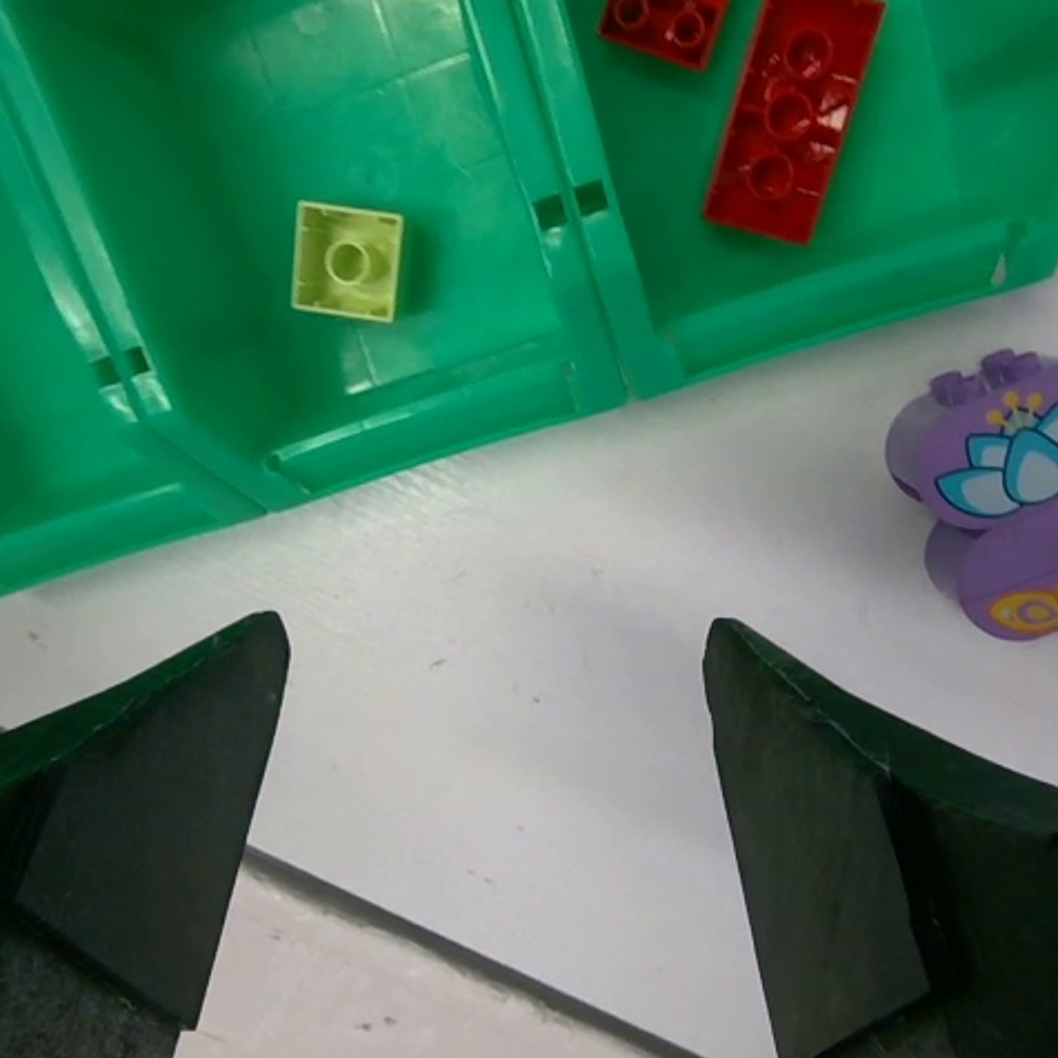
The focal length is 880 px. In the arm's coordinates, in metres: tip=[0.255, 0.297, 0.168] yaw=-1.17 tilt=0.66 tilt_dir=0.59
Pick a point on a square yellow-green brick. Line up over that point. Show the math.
Square yellow-green brick: at (350, 245)
Where the gripper would land: (575, 483)
Offset right in the picture ≈ -0.068 m
Offset up in the picture ≈ 0.076 m
Picture right, in the arm's axes = (cos(yaw), sin(yaw)) = (cos(-1.17), sin(-1.17)) = (0.390, -0.921)
Picture up, in the arm's axes = (-sin(yaw), cos(yaw)) = (0.921, 0.390)
Move = offset right × picture right + offset up × picture up = -0.068 × (0.390, -0.921) + 0.076 × (0.921, 0.390) = (0.043, 0.092) m
Goal = tip + move = (0.255, 0.297) + (0.043, 0.092) = (0.298, 0.389) m
Length of the move = √(0.043² + 0.092²) = 0.102 m
Lined up to begin with (within 0.02 m)? 0.102 ≥ 0.02, so no
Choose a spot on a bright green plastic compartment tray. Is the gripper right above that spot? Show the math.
Bright green plastic compartment tray: at (63, 372)
Where the gripper would land: (575, 483)
Offset right in the picture ≈ -0.181 m
Offset up in the picture ≈ 0.037 m
Picture right, in the arm's axes = (cos(yaw), sin(yaw)) = (cos(-1.17), sin(-1.17)) = (0.390, -0.921)
Picture up, in the arm's axes = (-sin(yaw), cos(yaw)) = (0.921, 0.390)
Move = offset right × picture right + offset up × picture up = -0.181 × (0.390, -0.921) + 0.037 × (0.921, 0.390) = (-0.037, 0.181) m
Goal = tip + move = (0.255, 0.297) + (-0.037, 0.181) = (0.218, 0.478) m
Length of the move = √((-0.037)² + 0.181²) = 0.185 m
Lined up (within 0.02 m)? 0.185 ≥ 0.02, so no
